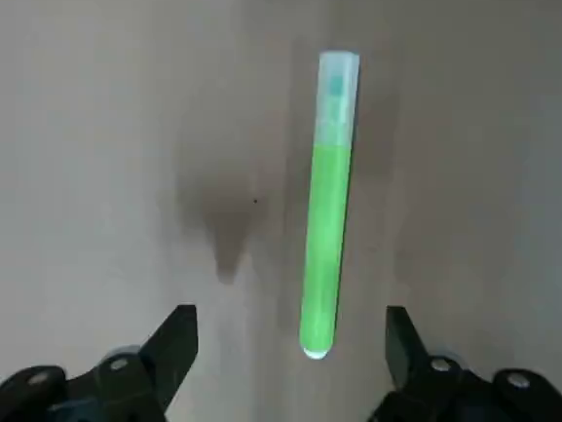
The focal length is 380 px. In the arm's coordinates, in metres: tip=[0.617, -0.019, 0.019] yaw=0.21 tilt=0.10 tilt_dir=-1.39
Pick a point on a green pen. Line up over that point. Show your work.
Green pen: pixel (338, 68)
Where the gripper would land: (296, 294)
Error right in the image ≈ 0.018 m
Error up in the image ≈ 0.098 m
Image right, in the arm's axes = (cos(yaw), sin(yaw)) = (cos(0.21), sin(0.21)) = (0.978, 0.208)
Image up, in the arm's axes = (-sin(yaw), cos(yaw)) = (-0.208, 0.978)
Move = error right × image right + error up × image up = 0.018 × (0.978, 0.208) + 0.098 × (-0.208, 0.978) = (-0.003, 0.100) m
Goal = tip + move = (0.617, -0.019) + (-0.003, 0.100) = (0.614, 0.081) m
Length of the move = √((-0.003)² + 0.100²) = 0.100 m
Already lined up (within 0.02 m)? 0.100 ≥ 0.02, so no
